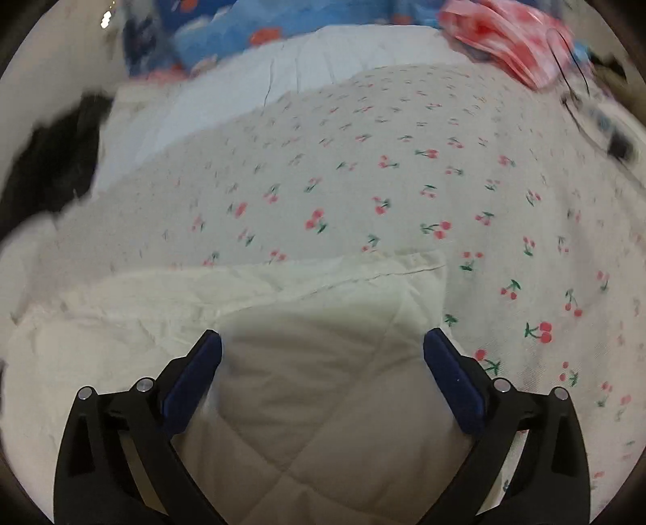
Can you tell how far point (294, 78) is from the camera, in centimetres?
31.7 centimetres
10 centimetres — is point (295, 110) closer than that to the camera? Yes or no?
No
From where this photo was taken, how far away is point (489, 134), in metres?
0.172 metres
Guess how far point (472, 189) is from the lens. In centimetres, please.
14.2 centimetres
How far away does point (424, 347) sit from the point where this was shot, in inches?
4.0 inches
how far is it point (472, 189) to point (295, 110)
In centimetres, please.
23.7 centimetres
